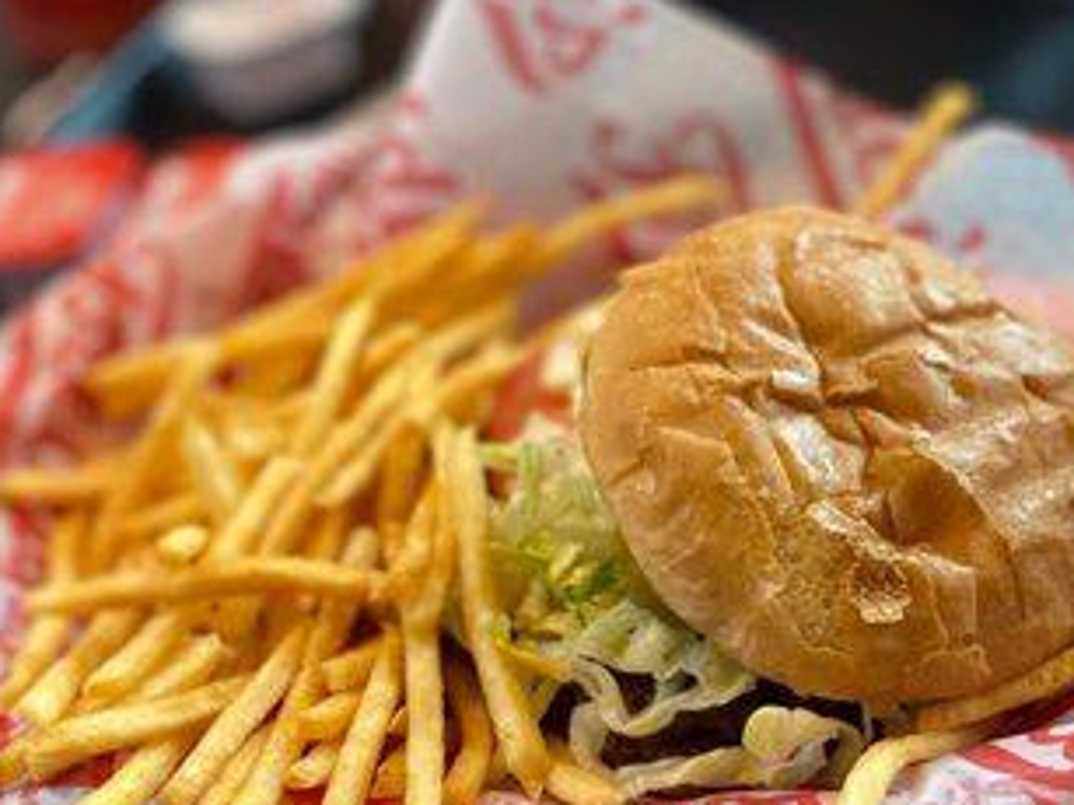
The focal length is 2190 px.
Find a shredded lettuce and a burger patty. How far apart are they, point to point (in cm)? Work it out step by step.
Shredded lettuce: at (627, 635), depth ≈ 40.5 cm
Burger patty: at (690, 722), depth ≈ 41.0 cm
Offset across the image ≈ 2.0 cm
Depth offset = 41.0 - 40.5 = 0.5 cm
Straight-line distance = √(offset across the image² + depth offset²) = √(2.0² + 0.5²) = 2.1 cm
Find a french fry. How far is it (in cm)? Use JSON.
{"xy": [425, 719], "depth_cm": 39.5}
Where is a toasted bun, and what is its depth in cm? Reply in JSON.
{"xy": [855, 460], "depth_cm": 39.7}
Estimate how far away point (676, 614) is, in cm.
40.0
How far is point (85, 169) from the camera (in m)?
0.572
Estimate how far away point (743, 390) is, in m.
0.397
